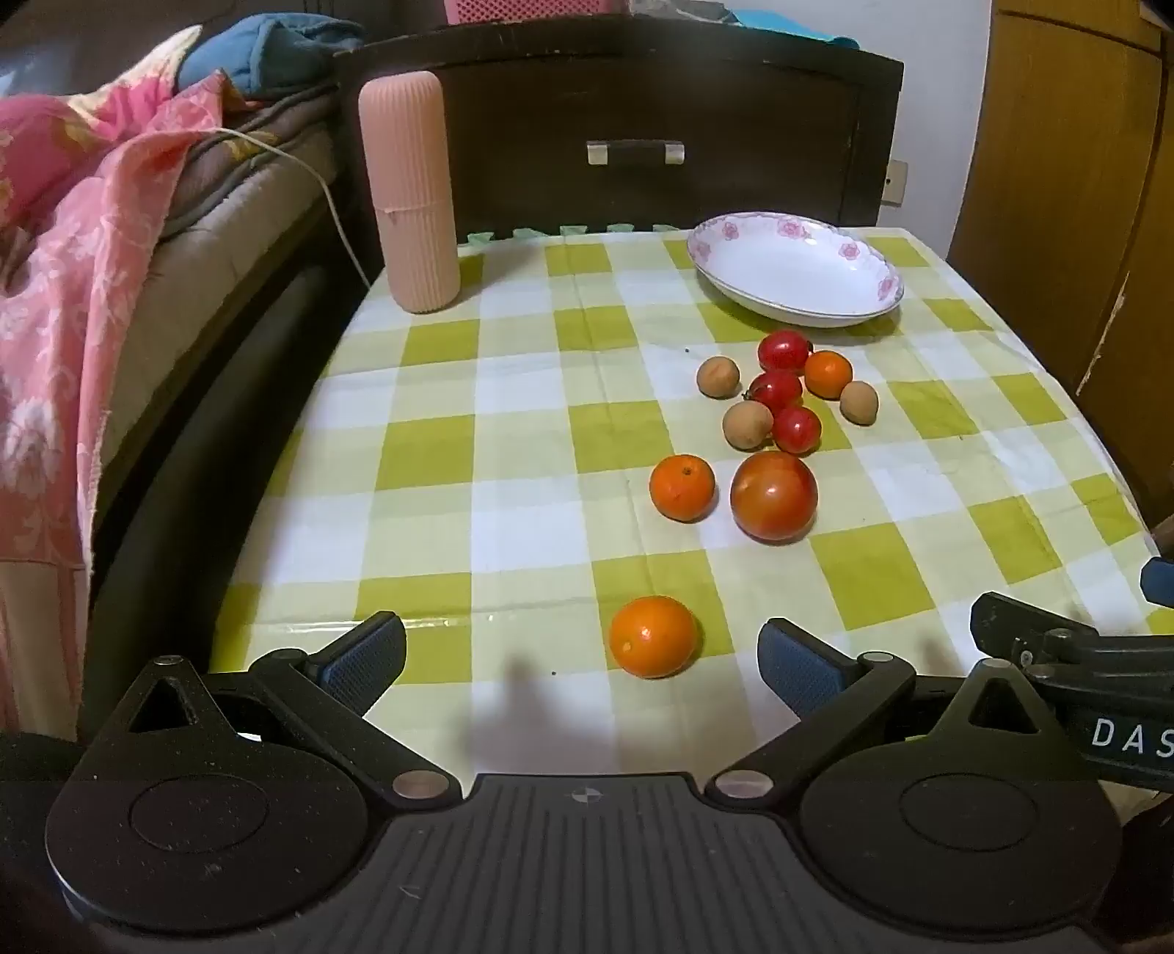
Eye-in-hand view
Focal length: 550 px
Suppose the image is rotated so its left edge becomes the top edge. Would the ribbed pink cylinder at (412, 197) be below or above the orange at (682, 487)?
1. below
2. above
2
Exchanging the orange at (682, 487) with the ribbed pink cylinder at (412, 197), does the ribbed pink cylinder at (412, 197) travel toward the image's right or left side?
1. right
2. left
1
